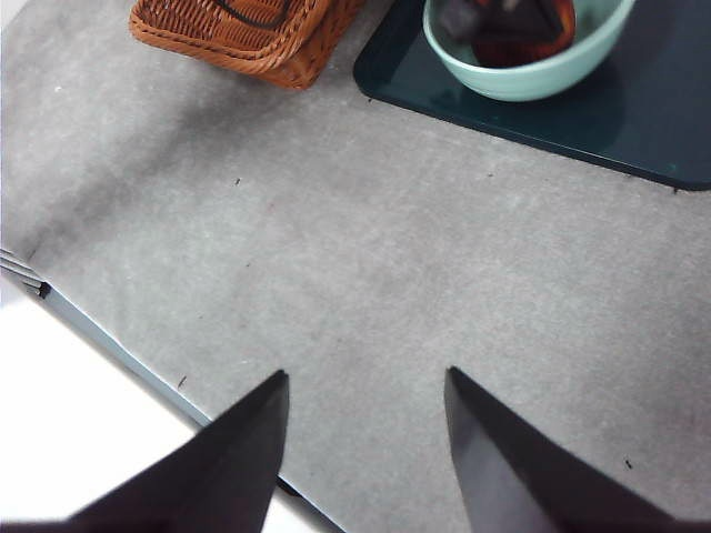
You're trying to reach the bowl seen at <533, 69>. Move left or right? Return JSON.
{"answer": "right"}

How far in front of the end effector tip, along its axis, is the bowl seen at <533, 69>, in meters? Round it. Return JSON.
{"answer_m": 0.18}

